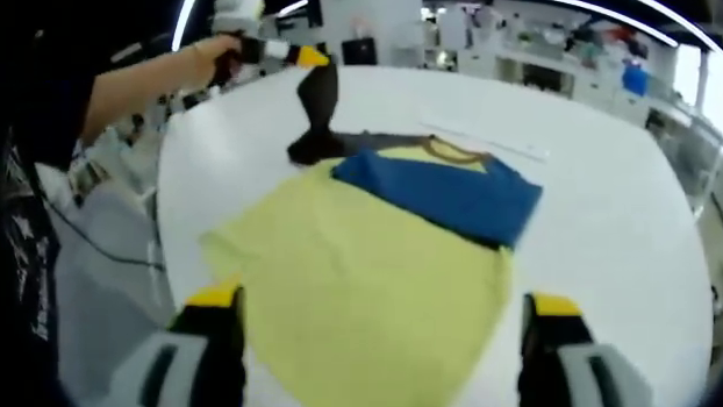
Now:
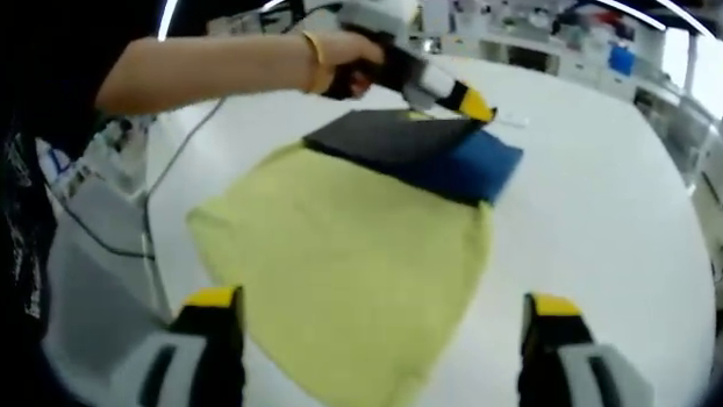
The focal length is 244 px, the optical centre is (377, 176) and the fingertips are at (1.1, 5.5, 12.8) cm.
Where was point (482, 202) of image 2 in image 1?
[503, 247]
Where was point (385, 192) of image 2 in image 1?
[406, 228]
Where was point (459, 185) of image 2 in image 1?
[479, 225]
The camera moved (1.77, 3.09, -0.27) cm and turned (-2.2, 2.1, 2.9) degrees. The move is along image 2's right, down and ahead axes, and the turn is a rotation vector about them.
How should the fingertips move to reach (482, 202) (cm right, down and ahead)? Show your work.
Same point in image 1: (503, 247)
Lens distortion: too large to triangulate
Depth by eye ≈ 24.4 cm
Right of the camera ≈ 11.3 cm
Down from the camera ≈ 2.8 cm
Offset = (right, down, depth) − fingertips = (11.3, 2.8, 24.4) − (1.1, 5.5, 12.8) = (10.2, -2.7, 11.6) cm
Between the fingers? no
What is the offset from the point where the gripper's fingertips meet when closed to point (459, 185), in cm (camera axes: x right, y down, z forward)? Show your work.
Same point in image 1: (479, 225)
Lens distortion: too large to triangulate
Depth by eye ≈ 27.3 cm
Right of the camera ≈ 9.5 cm
Down from the camera ≈ 1.1 cm
Offset = (right, down, depth) − fingertips = (9.5, 1.1, 27.3) − (1.1, 5.5, 12.8) = (8.4, -4.4, 14.5) cm
Between the fingers? no
